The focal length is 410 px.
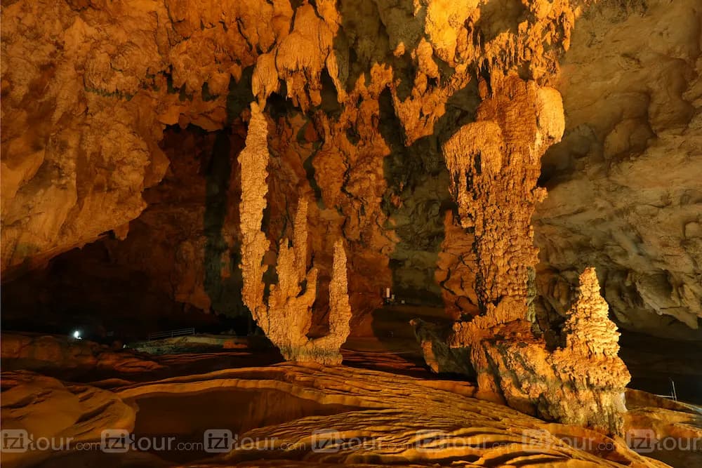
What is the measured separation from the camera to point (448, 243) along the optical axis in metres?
15.1

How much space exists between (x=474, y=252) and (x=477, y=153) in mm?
2042

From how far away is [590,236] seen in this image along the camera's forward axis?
40.5 feet

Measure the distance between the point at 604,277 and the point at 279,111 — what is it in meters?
11.9

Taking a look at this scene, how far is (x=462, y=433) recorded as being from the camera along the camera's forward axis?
5.51 metres

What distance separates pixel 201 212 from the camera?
18.5 m

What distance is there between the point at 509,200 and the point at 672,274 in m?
6.09

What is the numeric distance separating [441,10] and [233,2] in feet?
18.4

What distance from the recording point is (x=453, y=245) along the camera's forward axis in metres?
15.1

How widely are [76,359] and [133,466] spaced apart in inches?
285

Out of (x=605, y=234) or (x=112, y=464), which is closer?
(x=112, y=464)

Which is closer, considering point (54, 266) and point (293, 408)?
point (293, 408)

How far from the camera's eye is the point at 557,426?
6.50 m

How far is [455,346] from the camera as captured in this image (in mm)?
8430

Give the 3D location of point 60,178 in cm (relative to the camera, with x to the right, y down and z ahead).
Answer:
(-649, -124, 917)

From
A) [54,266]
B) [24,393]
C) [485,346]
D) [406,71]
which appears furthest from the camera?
[54,266]

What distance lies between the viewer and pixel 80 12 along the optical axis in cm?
897

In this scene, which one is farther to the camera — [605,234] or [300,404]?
[605,234]

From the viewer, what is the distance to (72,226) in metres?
10.4

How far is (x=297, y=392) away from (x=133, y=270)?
50.1 feet

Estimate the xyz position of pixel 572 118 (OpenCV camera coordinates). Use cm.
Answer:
(535, -278, 992)

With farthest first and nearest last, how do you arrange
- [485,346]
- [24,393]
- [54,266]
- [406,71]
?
[54,266] → [406,71] → [485,346] → [24,393]

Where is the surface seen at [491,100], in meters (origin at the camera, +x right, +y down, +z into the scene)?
(2.90, -2.75, 8.48)
